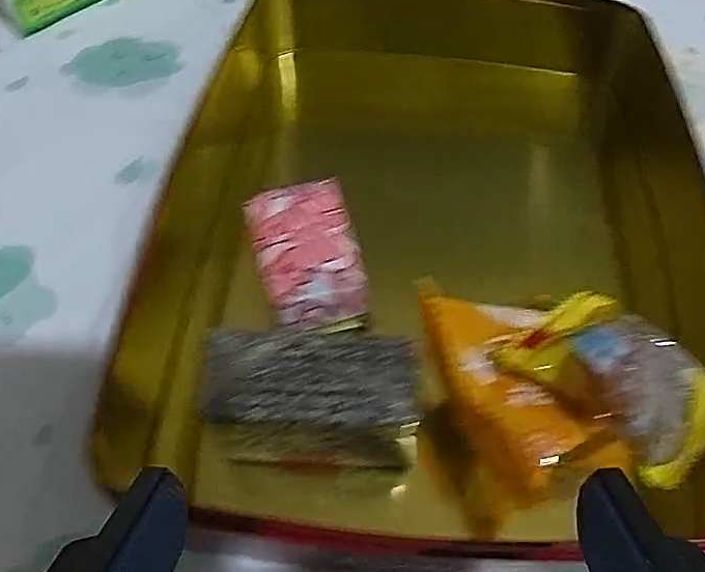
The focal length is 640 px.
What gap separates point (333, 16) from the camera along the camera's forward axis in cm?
27.9

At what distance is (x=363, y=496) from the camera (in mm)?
185

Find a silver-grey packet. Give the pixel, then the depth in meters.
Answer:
[310,394], 0.164 meters

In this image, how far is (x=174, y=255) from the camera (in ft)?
0.639

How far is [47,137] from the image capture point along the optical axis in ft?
0.917

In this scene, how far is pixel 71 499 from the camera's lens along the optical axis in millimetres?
183

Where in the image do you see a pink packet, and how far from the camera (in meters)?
[308,251], 0.203 meters

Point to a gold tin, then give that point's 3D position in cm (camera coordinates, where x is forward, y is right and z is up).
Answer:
(458, 31), at (28.1, 4.9, 12.0)

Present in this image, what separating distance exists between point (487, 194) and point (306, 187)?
0.252 ft

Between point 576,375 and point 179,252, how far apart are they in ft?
0.416

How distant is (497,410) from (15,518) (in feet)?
0.511

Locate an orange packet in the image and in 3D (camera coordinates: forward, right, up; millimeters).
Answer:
(510,404), at (164, 42, -31)

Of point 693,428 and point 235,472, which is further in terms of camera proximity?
point 235,472

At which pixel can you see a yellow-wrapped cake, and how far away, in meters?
[635,389], 0.148 meters

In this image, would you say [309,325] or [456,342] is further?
[309,325]

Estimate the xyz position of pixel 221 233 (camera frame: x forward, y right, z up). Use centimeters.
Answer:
(23.7, -4.9, 2.0)

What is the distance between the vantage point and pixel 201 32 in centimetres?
32.2

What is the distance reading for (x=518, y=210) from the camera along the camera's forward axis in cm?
24.7

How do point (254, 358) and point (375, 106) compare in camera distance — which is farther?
point (375, 106)

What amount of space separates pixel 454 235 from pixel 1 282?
0.182 meters

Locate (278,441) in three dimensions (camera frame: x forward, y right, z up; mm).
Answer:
(171, -21, -43)

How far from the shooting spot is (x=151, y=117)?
0.282 metres
